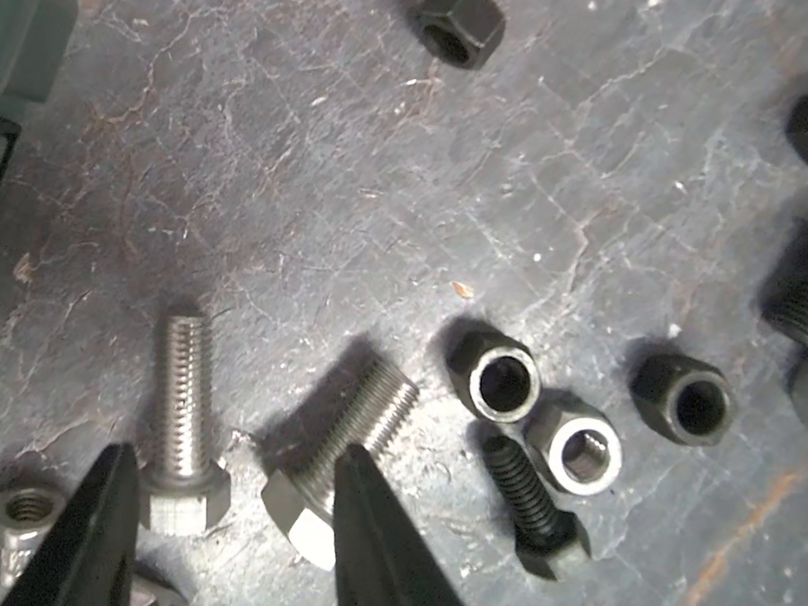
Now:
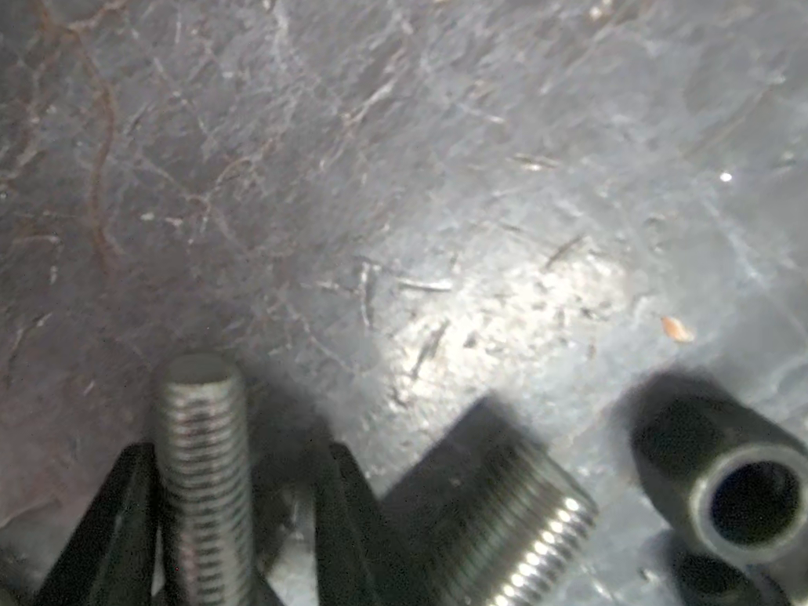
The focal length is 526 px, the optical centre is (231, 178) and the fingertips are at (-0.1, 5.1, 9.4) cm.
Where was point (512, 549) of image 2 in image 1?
[370, 417]
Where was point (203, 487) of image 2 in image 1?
[185, 383]
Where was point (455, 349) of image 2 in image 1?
[337, 306]
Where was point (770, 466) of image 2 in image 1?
[510, 360]
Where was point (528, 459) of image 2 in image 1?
[379, 366]
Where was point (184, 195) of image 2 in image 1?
[174, 216]
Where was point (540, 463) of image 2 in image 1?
[385, 367]
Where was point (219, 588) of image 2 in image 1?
[187, 440]
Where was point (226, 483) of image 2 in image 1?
[198, 380]
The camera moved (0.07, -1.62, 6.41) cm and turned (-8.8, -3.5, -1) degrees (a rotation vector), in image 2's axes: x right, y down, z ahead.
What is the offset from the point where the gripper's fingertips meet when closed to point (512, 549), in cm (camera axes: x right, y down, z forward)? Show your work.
Same point in image 1: (370, 417)
Lens distortion: small
With the camera's turn undone = (370, 417) rotated by (8.8, 3.5, 1) degrees = (393, 331)
Disparity in y = 331 − 549 = -218 px
Pixels from centre = 331 − 178 = 153 px
Depth = (focal length × move down − pixels from centre × move ahead) / disparity = (526 × (-1.62) − 153 × 6.41) / (-218) = (-852.12 − 980.73) / (-218) = -1832.85 / (-218) = 8.4 cm
Right of the camera ≈ 4.5 cm
Down from the camera ≈ 5.6 cm
From the fingertips = (right, down, depth) − fingertips = (4.5, 5.6, 8.4) − (-0.1, 5.1, 9.4) = (4.6, 0.5, -1.0) cm
Is that point where the fingertips would close? maybe
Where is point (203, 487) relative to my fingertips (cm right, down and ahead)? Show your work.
Same point in image 1: (185, 383)
Lens distortion: small
With the camera's turn undone = (185, 383) rotated by (8.8, 3.5, 1) degrees = (216, 293)
Disparity in y = 293 − 487 = -194 px
Pixels from centre = 293 − 178 = 115 px
Depth = (focal length × move down − pixels from centre × move ahead) / disparity = (526 × (-1.62) − 115 × 6.41) / (-194) = (-852.12 − 737.15) / (-194) = -1589.27 / (-194) = 8.2 cm
Right of the camera ≈ -0.4 cm
Down from the camera ≈ 4.5 cm
From the fingertips = (right, down, depth) − fingertips = (-0.4, 4.5, 8.2) − (-0.1, 5.1, 9.4) = (-0.3, -0.6, -1.2) cm
Is that point where the fingertips would close? maybe
